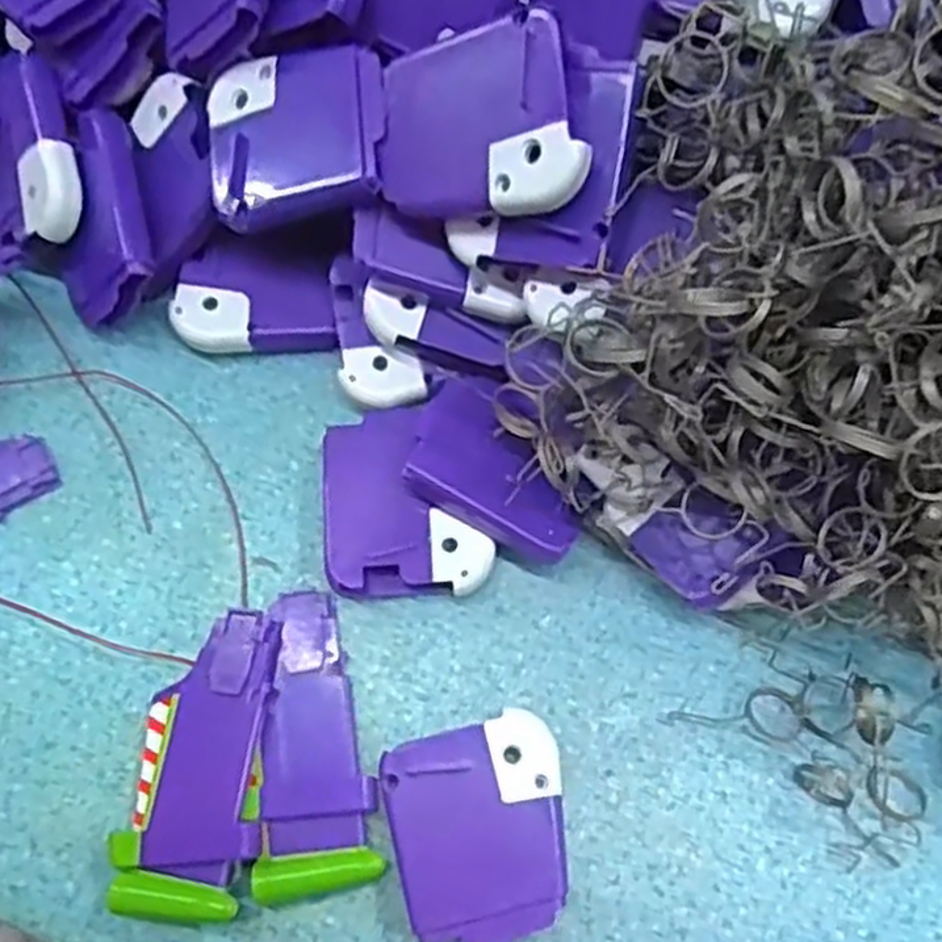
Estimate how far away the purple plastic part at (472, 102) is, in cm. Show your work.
Edges: (378, 150), (592, 150)
True size ≈ 6.0 cm
Size in pixels = 592 − 378 = 214 px
Focal length ≈ 940 px
Distance from the camera = focal length × true size ÷ size in pixels = 940 × 6.0 ÷ 214 = 26.4 cm
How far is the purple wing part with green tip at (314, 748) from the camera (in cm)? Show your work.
Edges: (278, 598), (320, 897)
True size ≈ 9.2 cm
Size in pixels = √((320 − 278)² + (897 − 598)²) = 302 px
Distance from the camera = focal length × true size ÷ size in pixels = 940 × 9.2 ÷ 302 = 28.6 cm
